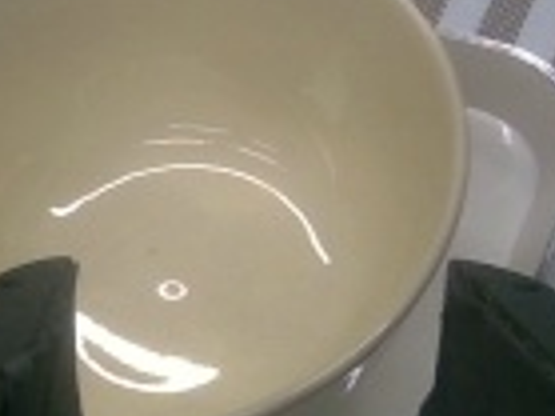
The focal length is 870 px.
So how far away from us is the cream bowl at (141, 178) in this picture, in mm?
220
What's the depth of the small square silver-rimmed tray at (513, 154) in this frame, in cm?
23.6
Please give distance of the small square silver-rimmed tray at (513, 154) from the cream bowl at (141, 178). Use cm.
9.7
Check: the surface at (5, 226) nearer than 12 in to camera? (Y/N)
Y
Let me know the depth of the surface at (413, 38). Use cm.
17.3
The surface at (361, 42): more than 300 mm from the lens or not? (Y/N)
N
